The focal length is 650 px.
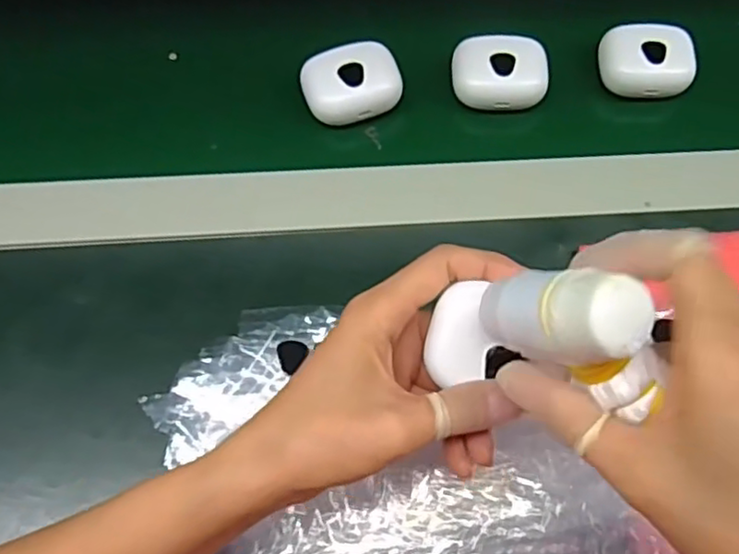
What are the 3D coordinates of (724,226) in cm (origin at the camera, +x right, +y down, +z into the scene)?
(20.2, -2.9, 34.8)

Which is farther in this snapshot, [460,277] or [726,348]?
[460,277]

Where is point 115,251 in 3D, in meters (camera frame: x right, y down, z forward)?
(-0.137, -0.014, 0.374)

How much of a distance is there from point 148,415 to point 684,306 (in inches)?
10.62

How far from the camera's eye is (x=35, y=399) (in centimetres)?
35.4

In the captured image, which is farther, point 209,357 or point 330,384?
point 209,357

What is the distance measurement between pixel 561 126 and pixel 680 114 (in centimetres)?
8.5

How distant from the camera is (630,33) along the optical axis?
0.393m

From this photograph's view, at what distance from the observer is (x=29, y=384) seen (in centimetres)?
35.7

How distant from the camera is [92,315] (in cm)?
36.7

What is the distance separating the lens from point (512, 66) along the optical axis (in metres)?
0.390

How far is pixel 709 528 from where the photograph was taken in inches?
6.77

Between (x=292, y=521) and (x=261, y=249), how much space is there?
148 mm

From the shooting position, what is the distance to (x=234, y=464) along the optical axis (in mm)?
233

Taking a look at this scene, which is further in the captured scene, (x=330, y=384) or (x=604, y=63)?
(x=604, y=63)

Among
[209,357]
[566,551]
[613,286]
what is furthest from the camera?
[209,357]

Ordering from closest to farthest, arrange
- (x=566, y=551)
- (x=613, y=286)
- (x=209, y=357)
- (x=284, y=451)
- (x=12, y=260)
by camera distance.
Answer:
(x=613, y=286) → (x=284, y=451) → (x=566, y=551) → (x=209, y=357) → (x=12, y=260)

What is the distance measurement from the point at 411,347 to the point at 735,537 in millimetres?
133

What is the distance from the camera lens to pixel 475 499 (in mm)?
311

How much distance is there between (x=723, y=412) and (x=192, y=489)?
0.174 meters

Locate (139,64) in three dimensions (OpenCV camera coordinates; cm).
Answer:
(-24.7, -23.2, 74.0)

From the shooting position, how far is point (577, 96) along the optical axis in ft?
1.441
